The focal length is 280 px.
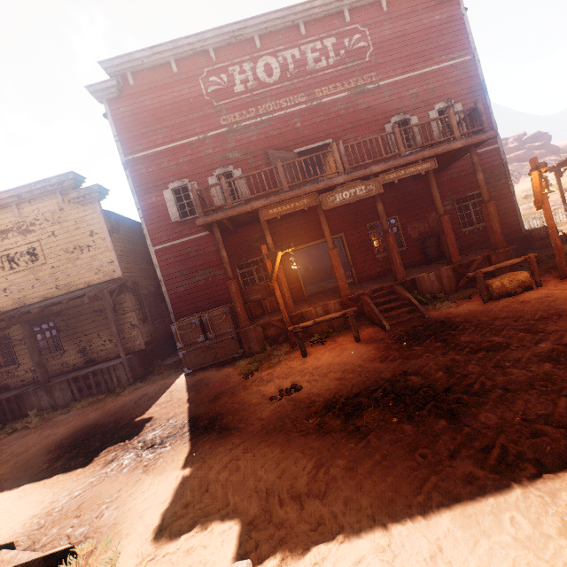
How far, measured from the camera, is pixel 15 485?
5367 mm

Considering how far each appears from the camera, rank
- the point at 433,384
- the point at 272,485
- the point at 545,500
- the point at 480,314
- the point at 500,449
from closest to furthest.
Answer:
the point at 545,500 → the point at 500,449 → the point at 272,485 → the point at 433,384 → the point at 480,314

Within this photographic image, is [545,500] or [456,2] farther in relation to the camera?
[456,2]

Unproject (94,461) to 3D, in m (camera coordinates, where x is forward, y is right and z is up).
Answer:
(5.42, -3.61, -3.39)

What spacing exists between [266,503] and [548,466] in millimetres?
2774

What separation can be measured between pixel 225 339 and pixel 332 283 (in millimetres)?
7864

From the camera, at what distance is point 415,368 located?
5.24 metres

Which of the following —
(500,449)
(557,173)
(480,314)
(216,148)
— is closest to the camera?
(500,449)

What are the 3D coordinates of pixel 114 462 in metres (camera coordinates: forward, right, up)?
(5.14, -3.06, -3.24)

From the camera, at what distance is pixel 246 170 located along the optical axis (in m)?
12.3

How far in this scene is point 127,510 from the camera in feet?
12.1

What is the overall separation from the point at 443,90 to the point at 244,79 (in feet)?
28.5

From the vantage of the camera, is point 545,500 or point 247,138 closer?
point 545,500

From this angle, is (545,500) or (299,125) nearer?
(545,500)

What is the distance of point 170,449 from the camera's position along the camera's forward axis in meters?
4.96

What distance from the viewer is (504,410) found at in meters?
3.45

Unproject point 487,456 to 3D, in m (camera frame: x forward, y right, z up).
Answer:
(2.87, 2.07, -1.75)

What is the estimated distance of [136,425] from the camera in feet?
21.5

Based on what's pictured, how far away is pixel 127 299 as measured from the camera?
12.2 meters

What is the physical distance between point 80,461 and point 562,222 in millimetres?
28716

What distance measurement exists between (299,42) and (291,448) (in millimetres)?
15132

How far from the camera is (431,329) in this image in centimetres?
701

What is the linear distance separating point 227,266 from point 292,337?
10.7 ft
